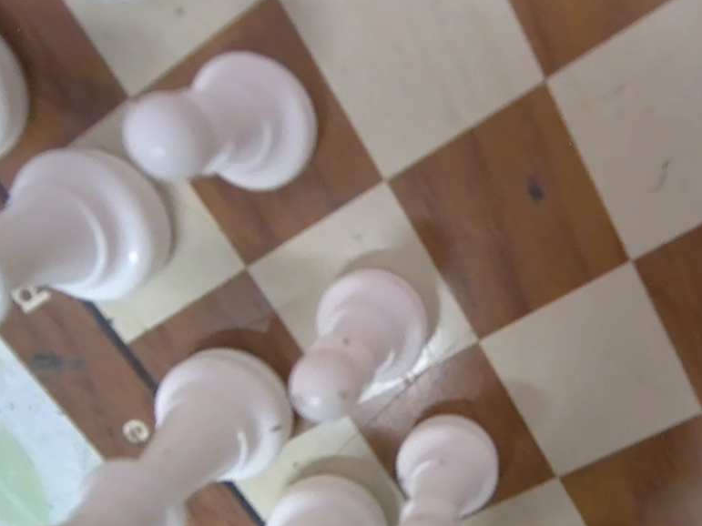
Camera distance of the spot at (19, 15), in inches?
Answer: That's 3.9 in.
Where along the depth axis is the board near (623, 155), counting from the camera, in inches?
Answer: 3.0 in, roughly.
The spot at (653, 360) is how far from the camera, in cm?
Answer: 8.2 cm or so.
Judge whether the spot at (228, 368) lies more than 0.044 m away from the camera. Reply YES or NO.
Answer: YES
